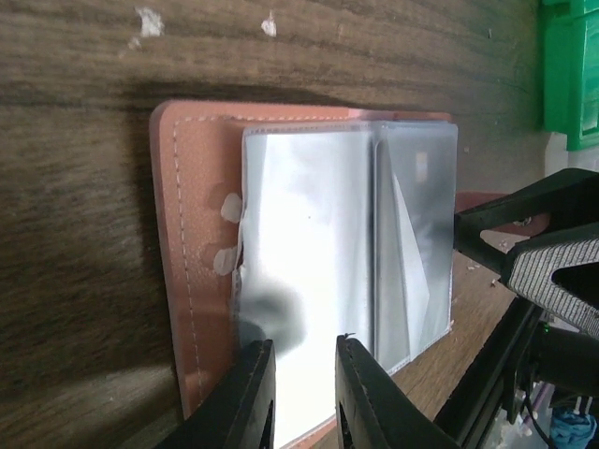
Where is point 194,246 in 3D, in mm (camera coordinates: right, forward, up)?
(-23, 79, -4)

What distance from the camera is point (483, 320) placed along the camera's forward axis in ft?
0.92

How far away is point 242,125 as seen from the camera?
0.09 m

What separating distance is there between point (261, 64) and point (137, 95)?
3.5 centimetres

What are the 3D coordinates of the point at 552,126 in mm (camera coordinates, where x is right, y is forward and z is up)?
(248, 361, 101)

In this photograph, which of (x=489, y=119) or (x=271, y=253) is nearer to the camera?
(x=271, y=253)

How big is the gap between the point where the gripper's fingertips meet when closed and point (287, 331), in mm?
9

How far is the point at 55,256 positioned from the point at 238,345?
4.4 centimetres

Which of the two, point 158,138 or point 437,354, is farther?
point 437,354

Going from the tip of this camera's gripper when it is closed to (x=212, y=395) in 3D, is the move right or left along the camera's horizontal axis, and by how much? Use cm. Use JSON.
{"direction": "left", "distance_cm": 1.7}

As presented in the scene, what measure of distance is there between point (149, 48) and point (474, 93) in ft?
0.66

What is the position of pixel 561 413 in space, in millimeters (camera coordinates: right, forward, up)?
(498, 701, -360)

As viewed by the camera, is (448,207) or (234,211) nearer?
(234,211)

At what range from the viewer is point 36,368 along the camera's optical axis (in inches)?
2.45

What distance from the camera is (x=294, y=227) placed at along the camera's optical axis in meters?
0.10

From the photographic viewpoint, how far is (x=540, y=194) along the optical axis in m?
0.16

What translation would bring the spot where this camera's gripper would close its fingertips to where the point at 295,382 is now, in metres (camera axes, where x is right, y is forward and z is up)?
(-0.003, 0.010, -0.010)

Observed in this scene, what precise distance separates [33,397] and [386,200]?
105 mm

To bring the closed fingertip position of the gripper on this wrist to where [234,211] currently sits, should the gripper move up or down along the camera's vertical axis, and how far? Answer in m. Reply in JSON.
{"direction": "up", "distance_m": 0.038}

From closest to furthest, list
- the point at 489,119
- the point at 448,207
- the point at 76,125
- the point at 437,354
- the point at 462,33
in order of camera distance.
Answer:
1. the point at 76,125
2. the point at 448,207
3. the point at 462,33
4. the point at 437,354
5. the point at 489,119

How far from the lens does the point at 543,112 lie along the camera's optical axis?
1.208 ft

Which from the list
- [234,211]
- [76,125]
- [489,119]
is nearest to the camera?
[76,125]

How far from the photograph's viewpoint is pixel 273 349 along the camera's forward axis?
0.297ft

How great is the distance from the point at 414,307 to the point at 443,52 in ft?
0.40

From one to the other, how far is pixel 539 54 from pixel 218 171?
37.3 cm

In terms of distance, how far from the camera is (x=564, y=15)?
0.988 ft

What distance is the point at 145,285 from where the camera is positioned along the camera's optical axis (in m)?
0.08
